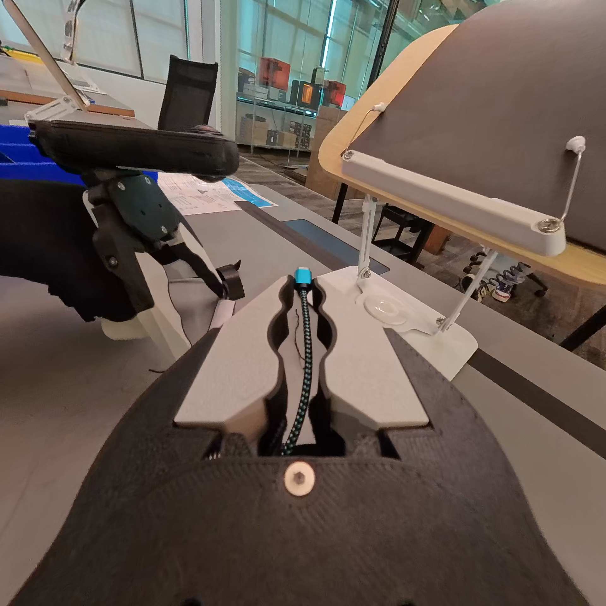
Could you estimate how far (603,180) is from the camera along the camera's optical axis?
18.5cm

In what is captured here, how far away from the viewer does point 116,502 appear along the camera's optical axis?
0.049 metres

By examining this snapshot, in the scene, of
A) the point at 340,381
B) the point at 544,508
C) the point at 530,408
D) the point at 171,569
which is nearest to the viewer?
the point at 171,569

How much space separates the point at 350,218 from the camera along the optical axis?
299.2cm

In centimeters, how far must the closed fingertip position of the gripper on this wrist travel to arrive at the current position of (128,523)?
12.5

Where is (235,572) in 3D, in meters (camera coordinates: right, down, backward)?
(-0.010, 0.041, -0.039)

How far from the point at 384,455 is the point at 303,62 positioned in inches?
260.60

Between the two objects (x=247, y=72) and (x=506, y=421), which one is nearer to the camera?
(x=506, y=421)

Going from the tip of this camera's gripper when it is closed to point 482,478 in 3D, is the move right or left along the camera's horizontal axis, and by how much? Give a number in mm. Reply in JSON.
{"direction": "right", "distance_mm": 37}

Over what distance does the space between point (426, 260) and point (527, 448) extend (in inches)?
94.81

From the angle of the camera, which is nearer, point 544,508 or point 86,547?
point 86,547

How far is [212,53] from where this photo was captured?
13.040ft

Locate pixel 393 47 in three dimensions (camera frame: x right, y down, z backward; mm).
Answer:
(1556, -4401, -4374)

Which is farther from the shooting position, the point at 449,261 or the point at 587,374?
the point at 449,261

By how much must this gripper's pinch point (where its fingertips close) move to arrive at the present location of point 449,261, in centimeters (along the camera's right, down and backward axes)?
(143.7, -39.0, -234.5)

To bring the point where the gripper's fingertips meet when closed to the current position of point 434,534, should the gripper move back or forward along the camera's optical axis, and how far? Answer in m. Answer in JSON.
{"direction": "back", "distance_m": 0.110}

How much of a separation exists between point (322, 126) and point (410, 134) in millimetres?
3551

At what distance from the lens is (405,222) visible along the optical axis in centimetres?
186.9

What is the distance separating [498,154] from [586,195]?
7.4 cm

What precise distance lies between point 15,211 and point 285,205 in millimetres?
561

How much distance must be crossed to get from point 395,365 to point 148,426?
70 millimetres

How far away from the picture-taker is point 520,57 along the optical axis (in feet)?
0.835

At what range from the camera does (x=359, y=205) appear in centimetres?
347.7

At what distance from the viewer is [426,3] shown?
397.6cm

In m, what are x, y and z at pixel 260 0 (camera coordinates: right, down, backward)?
(-0.675, -4.775, -4.013)

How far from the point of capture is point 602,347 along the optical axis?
1775 millimetres

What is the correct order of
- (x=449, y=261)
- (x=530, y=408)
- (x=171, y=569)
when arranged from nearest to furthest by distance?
(x=171, y=569) < (x=530, y=408) < (x=449, y=261)
